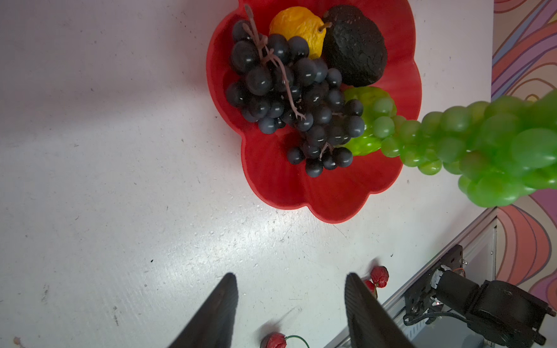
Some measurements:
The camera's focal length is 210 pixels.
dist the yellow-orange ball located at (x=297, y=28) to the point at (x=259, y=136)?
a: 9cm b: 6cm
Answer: a
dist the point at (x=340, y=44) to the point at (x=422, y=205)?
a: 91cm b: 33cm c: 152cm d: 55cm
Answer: b
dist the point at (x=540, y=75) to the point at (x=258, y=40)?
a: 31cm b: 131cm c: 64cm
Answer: c
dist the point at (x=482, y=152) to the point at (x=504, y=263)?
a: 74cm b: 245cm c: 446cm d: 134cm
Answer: a
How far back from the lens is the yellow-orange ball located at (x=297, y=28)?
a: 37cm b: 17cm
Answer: b
